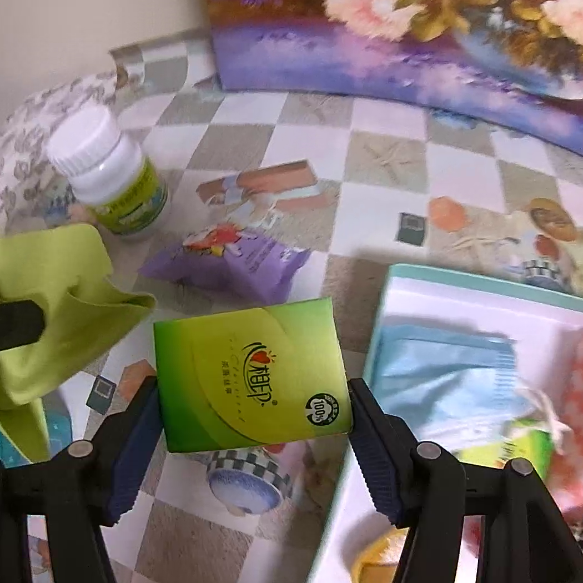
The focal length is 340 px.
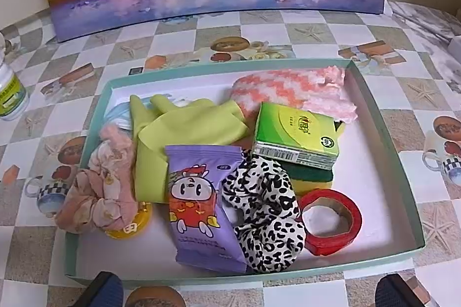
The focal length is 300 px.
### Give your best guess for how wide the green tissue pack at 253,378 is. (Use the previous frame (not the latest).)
6.0 cm

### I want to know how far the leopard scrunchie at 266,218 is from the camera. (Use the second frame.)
21.9 cm

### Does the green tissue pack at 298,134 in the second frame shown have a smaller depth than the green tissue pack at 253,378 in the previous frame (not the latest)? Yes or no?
No

